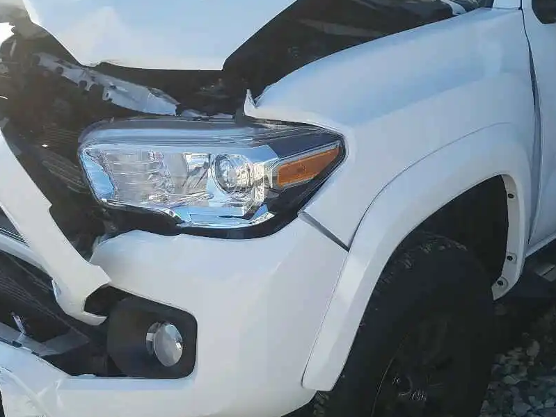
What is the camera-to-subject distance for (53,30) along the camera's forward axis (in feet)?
5.80

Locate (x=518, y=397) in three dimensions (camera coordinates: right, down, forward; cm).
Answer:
(84, 66, 300)

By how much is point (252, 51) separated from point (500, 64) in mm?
825

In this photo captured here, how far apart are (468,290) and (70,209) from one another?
103cm

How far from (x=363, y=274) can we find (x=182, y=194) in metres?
0.42

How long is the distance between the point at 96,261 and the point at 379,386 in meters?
0.71

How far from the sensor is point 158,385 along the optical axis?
1.71m

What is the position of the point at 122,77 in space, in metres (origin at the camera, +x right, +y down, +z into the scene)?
(-0.35, -0.29, 1.87)

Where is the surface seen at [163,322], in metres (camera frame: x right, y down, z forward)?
(-0.23, 0.23, 1.74)

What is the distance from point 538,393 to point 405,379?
3.70ft

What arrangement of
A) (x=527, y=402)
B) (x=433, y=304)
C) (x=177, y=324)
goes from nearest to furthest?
(x=177, y=324), (x=433, y=304), (x=527, y=402)

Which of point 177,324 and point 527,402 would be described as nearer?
point 177,324

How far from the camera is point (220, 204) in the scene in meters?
1.73

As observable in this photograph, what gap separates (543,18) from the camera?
8.35 ft

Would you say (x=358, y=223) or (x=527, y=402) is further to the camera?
(x=527, y=402)

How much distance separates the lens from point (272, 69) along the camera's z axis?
1845mm

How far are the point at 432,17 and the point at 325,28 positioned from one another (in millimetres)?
348

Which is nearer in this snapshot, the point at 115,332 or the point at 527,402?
the point at 115,332

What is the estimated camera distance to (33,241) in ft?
5.48

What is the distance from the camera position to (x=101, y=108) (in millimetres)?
1902

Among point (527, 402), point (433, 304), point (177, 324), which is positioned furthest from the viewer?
point (527, 402)

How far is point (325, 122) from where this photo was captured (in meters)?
1.76

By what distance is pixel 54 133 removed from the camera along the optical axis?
1.98 m
